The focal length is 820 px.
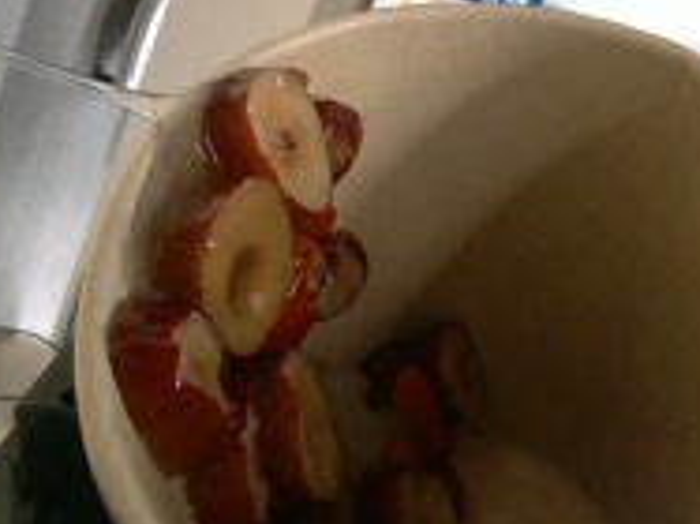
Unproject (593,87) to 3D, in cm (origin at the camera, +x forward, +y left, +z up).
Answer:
(9.8, -3.0, 2.1)

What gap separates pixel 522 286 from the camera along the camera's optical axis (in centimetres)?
12.7

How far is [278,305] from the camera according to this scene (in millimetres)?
89

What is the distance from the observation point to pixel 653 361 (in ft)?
0.363

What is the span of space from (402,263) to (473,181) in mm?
17

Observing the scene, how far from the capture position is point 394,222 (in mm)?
117

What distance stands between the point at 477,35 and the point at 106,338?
5.4 centimetres

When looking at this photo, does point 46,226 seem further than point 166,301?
Yes

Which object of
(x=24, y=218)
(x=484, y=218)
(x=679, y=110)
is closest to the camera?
(x=679, y=110)

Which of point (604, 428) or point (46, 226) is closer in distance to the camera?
point (604, 428)

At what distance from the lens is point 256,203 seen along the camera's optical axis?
8.6cm

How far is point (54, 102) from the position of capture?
1.804 meters

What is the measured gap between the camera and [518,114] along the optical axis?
0.105 metres

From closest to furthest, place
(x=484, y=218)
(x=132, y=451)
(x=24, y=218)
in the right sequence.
1. (x=132, y=451)
2. (x=484, y=218)
3. (x=24, y=218)

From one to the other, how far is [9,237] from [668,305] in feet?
6.235

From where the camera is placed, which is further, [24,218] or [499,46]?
[24,218]

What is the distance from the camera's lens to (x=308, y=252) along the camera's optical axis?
0.305 feet

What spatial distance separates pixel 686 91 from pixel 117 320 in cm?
6.7

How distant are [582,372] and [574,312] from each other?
1.1cm

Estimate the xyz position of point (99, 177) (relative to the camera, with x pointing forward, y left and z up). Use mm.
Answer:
(2135, 648, 219)

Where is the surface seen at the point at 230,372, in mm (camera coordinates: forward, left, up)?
(85, 12, -11)

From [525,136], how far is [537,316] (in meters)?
0.034

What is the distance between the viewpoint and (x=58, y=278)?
2116 mm
